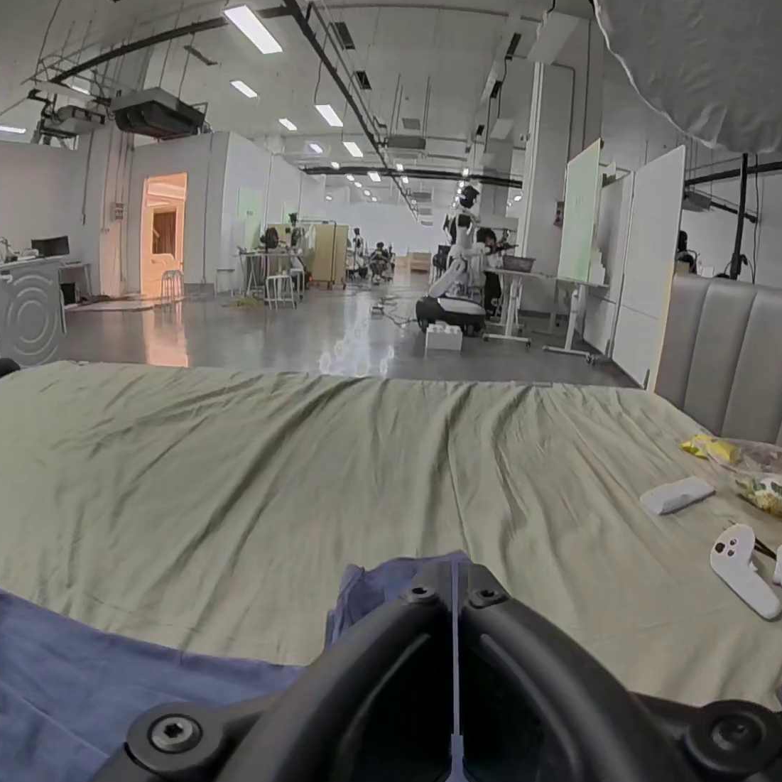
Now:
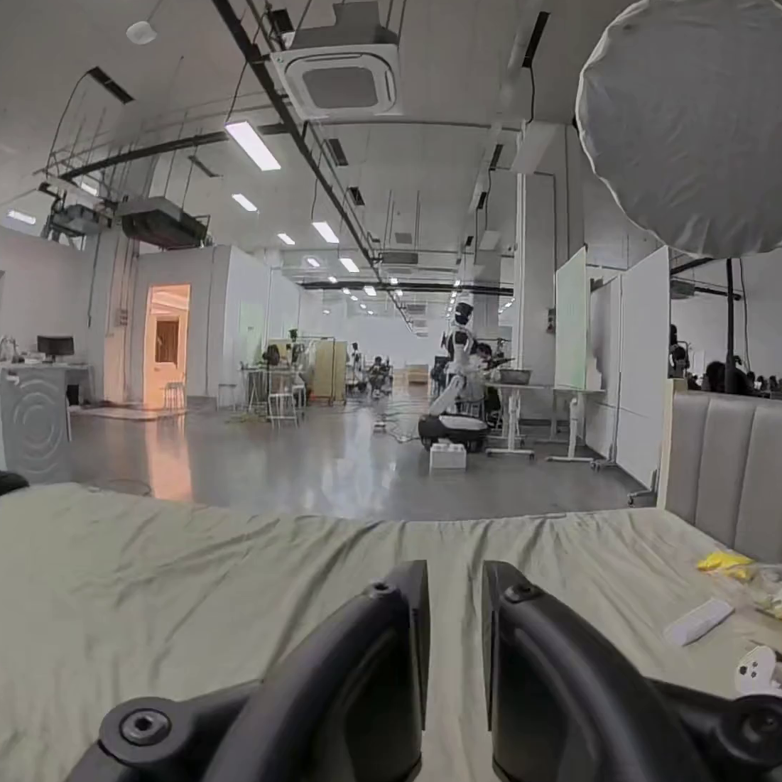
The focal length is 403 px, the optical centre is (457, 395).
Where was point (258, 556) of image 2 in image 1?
[236, 406]
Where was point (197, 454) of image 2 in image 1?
[194, 338]
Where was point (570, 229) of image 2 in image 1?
[586, 123]
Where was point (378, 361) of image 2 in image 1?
[380, 247]
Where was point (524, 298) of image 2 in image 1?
[533, 190]
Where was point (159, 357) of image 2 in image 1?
[156, 249]
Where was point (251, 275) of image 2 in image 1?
[251, 161]
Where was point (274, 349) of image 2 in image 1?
[273, 232]
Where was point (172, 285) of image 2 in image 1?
[168, 175]
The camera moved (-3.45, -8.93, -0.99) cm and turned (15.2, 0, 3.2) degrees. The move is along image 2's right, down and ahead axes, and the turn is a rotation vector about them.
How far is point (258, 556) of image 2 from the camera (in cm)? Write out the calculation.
Same point in image 1: (236, 406)
Lens distortion: too large to triangulate
Depth by eye ~ 72.0 cm
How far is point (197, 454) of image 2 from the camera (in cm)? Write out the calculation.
Same point in image 1: (194, 338)
Lens distortion: too large to triangulate
Depth by eye ~ 358.4 cm
